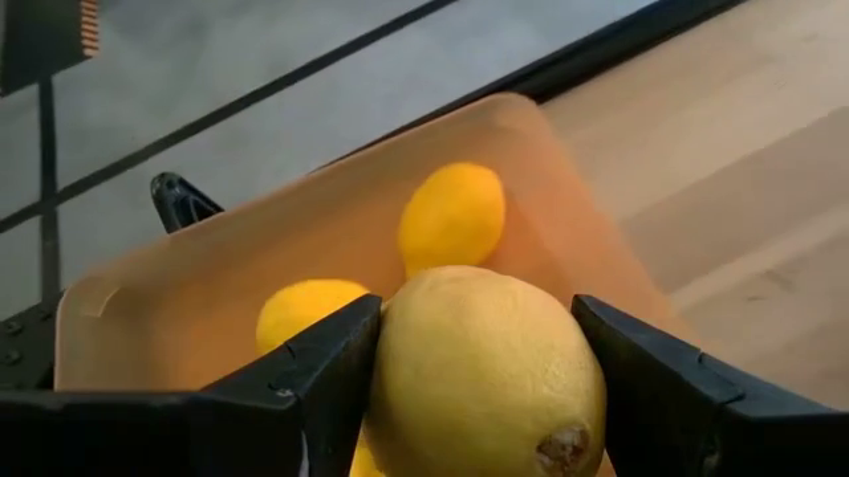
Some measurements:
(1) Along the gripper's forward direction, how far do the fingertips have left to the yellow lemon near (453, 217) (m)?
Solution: 0.108 m or so.
